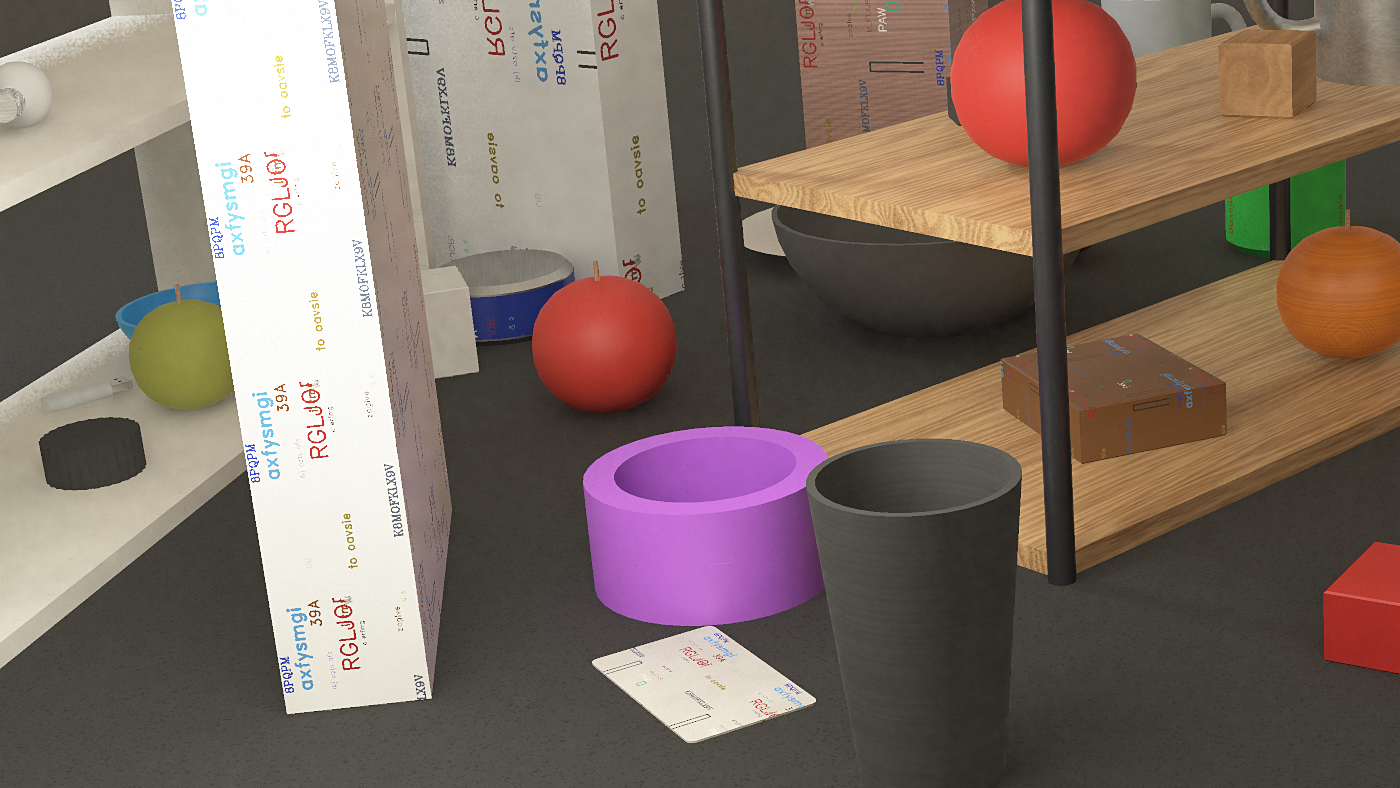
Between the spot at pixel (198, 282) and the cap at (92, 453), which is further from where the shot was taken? The spot at pixel (198, 282).
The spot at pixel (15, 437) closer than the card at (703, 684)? No.
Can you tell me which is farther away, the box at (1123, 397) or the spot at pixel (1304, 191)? The spot at pixel (1304, 191).
